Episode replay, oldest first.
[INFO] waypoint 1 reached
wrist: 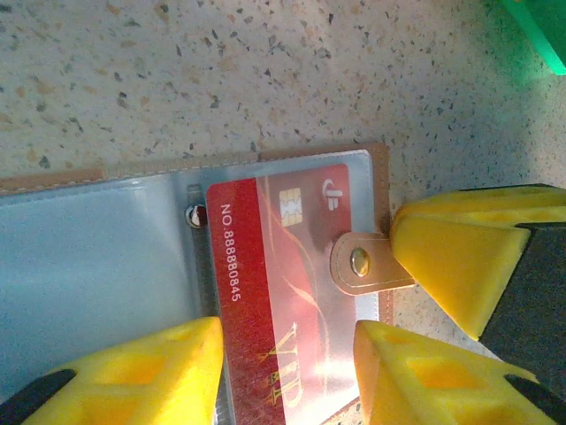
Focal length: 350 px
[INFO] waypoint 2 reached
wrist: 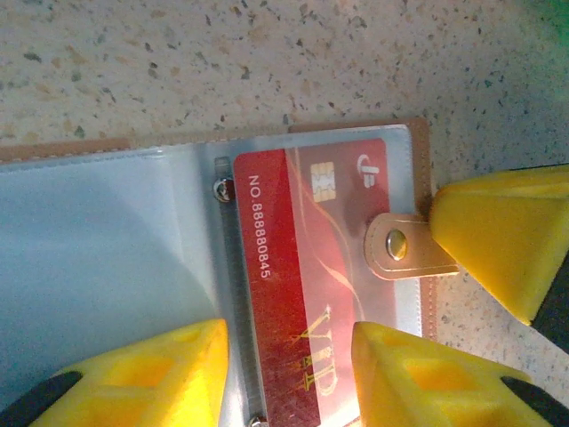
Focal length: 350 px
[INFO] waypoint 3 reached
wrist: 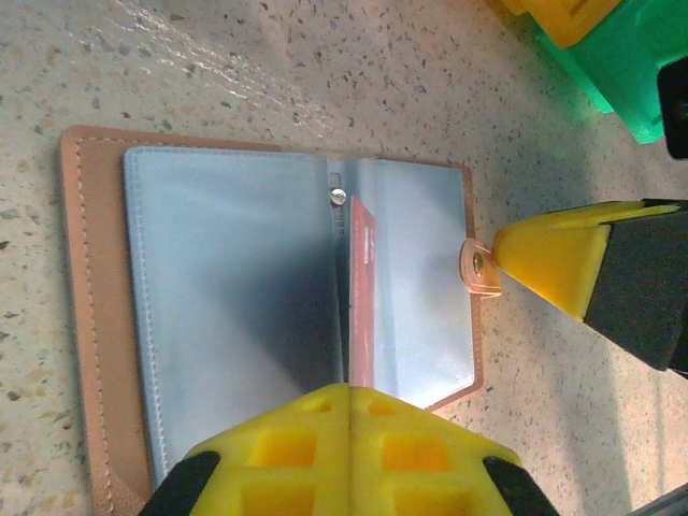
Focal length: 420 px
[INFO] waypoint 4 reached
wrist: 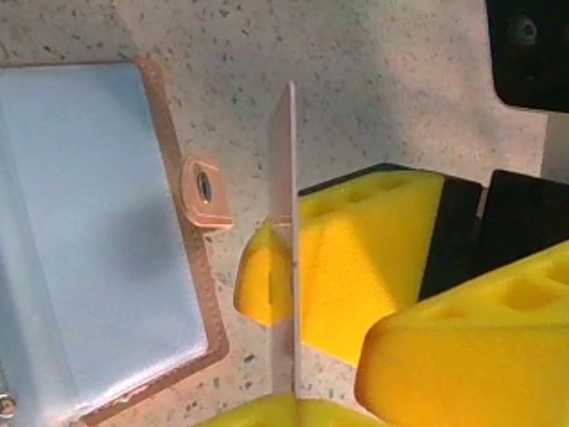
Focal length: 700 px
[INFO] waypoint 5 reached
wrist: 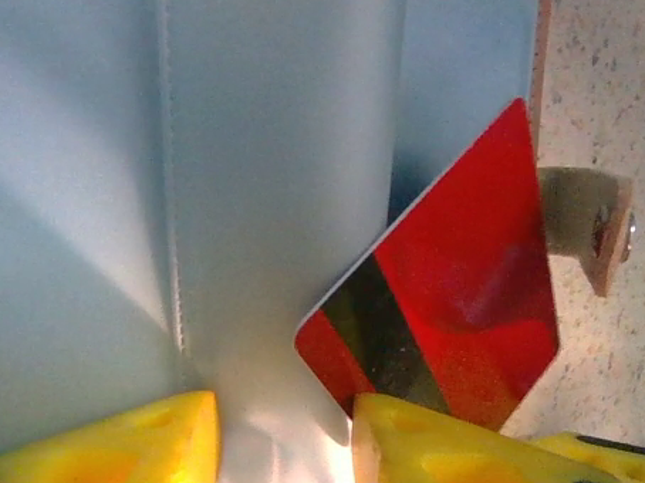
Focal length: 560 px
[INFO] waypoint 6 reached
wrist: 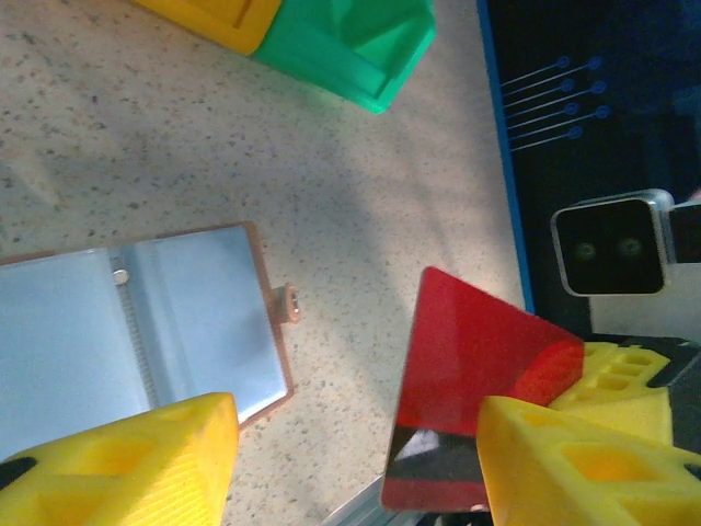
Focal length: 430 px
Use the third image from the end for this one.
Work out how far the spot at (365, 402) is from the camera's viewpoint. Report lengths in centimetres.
Estimated at 11.8 cm.

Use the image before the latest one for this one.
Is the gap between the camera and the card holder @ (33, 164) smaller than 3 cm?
no

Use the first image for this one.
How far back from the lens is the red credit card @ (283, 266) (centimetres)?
10.5 cm.

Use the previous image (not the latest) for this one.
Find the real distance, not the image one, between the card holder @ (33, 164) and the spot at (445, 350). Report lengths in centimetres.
About 7.9 cm.

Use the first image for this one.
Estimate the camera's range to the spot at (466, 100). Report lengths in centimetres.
That's 16.9 cm.

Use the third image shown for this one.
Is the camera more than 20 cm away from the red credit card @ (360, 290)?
no

